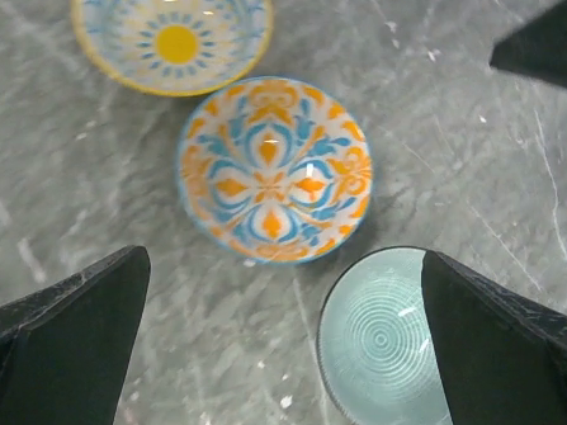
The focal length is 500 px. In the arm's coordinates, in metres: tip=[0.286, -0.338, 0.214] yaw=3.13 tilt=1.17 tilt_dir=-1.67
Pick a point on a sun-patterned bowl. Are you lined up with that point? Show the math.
Sun-patterned bowl: at (171, 12)
Where the gripper would land if lowered straight down: (234, 310)
Gap right in the picture: about -0.055 m
Gap up in the picture: about 0.211 m
Picture right, in the arm's axes = (cos(yaw), sin(yaw)) = (cos(3.13), sin(3.13)) = (-1.000, 0.012)
Picture up, in the arm's axes = (-sin(yaw), cos(yaw)) = (-0.012, -1.000)
Move = gap right * picture right + gap up * picture up = -0.055 * (-1.000, 0.012) + 0.211 * (-0.012, -1.000) = (0.052, -0.212) m
Goal = tip + move = (0.286, -0.338) + (0.052, -0.212) = (0.338, -0.550) m
Length of the move = sqrt(0.052^2 + (-0.212)^2) = 0.218 m
Lined up (within 0.02 m)? 0.218 >= 0.02, so no
